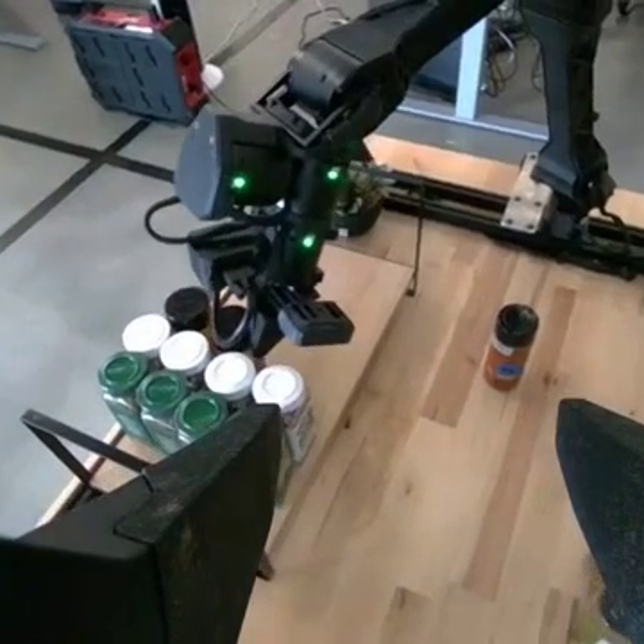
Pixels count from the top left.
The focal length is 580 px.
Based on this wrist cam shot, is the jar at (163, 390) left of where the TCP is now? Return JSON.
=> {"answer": true}
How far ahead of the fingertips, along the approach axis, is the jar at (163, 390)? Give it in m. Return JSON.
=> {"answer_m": 0.363}
